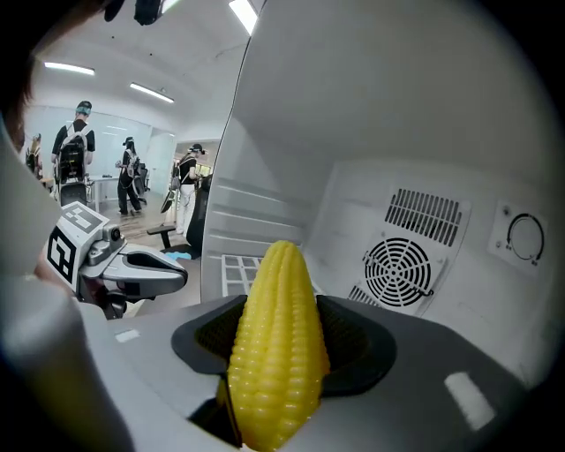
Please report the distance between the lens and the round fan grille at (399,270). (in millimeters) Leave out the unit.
131

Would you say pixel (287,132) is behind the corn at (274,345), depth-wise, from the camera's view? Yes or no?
Yes

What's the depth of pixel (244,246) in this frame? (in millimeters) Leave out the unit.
241

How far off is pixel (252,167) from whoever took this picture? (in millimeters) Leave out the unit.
202

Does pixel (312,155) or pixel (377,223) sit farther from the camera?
pixel (312,155)

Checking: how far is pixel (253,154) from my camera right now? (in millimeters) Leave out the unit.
196

